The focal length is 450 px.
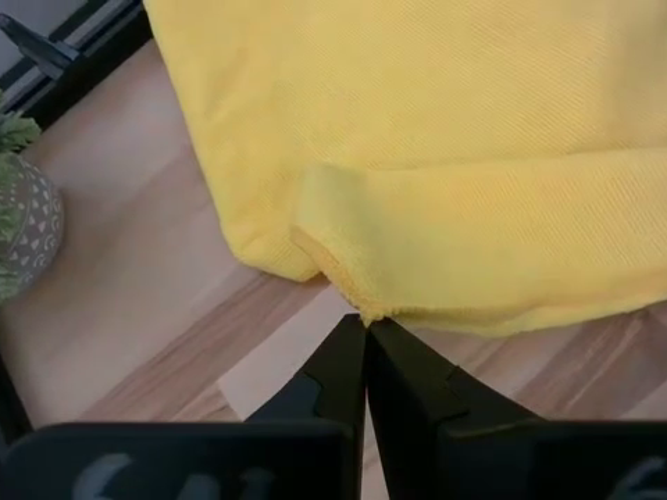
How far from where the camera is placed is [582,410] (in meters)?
0.20

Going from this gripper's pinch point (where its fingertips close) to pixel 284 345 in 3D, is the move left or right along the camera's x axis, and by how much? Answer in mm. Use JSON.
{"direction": "left", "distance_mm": 33}

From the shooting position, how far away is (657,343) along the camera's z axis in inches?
7.93

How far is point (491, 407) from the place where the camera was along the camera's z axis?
0.06 metres

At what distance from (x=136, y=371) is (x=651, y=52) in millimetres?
316

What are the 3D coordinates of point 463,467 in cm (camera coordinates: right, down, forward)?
(1.4, 2.4, 5.0)

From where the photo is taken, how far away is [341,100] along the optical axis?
0.25 meters

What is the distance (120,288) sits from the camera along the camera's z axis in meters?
0.27

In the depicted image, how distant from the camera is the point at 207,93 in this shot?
0.26m

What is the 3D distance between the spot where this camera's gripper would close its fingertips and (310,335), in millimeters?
128

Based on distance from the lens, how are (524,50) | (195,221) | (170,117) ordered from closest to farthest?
1. (524,50)
2. (195,221)
3. (170,117)

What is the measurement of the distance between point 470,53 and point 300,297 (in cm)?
15.8

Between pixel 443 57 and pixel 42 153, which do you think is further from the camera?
pixel 42 153

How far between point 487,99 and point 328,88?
0.277 ft

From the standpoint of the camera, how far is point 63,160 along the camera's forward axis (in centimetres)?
30.3

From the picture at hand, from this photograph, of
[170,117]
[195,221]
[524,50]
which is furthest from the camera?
[170,117]

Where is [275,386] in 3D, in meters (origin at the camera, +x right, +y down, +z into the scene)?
(-0.030, 0.071, 0.231)

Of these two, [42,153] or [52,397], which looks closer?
[52,397]

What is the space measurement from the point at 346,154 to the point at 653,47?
0.524ft

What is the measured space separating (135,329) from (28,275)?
7.1 cm

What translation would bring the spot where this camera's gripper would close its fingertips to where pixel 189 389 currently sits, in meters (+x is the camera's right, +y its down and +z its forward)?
(-0.085, 0.055, 0.130)

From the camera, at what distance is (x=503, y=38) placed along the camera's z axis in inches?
9.41

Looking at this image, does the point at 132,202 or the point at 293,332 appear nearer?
the point at 293,332

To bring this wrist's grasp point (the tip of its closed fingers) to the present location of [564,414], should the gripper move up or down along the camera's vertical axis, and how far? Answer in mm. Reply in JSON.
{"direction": "down", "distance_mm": 53}

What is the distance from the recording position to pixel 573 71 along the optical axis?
0.740 ft

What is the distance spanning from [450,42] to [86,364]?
0.28 meters

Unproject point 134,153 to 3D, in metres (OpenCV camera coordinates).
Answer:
(-0.131, -0.064, 0.292)
